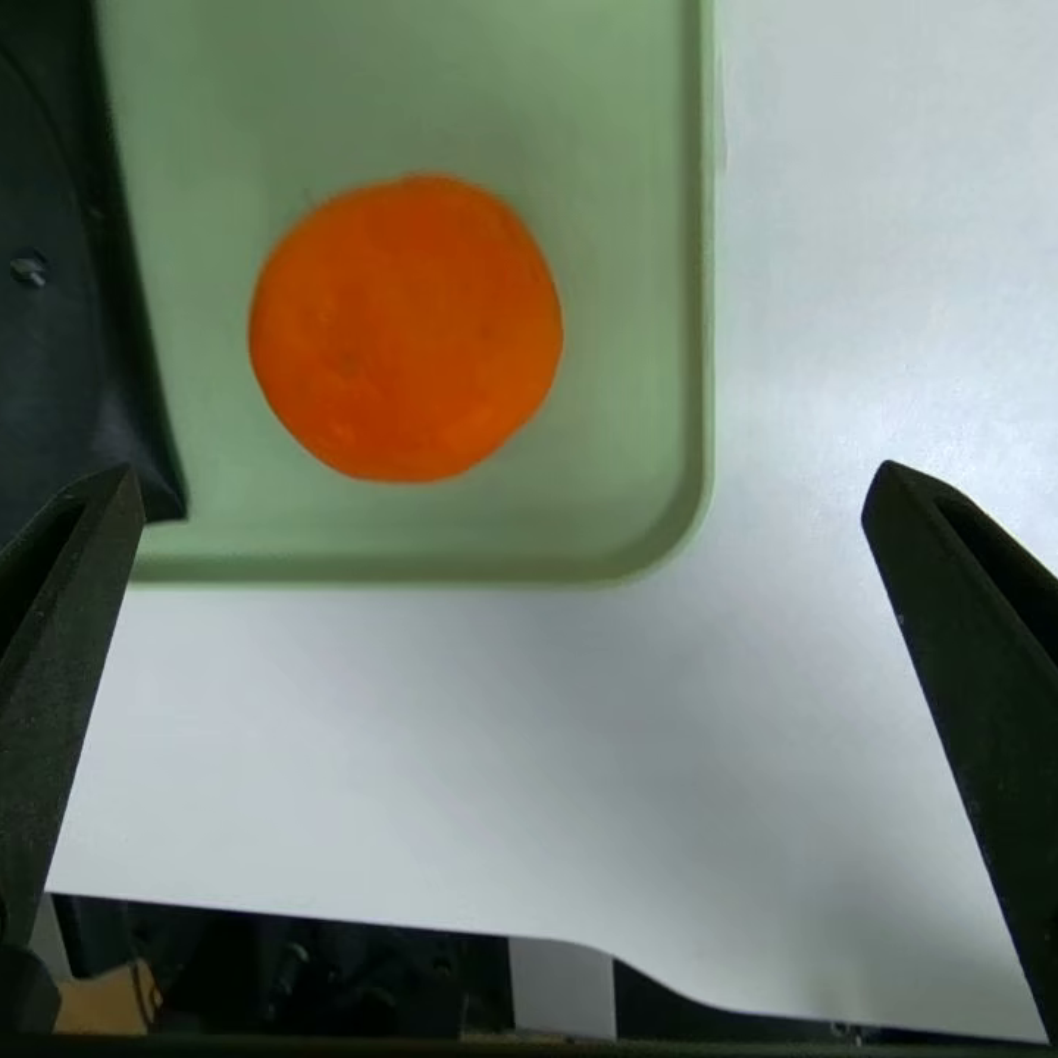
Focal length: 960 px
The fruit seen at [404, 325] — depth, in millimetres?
200 mm
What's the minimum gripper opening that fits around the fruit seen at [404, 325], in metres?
0.071 m
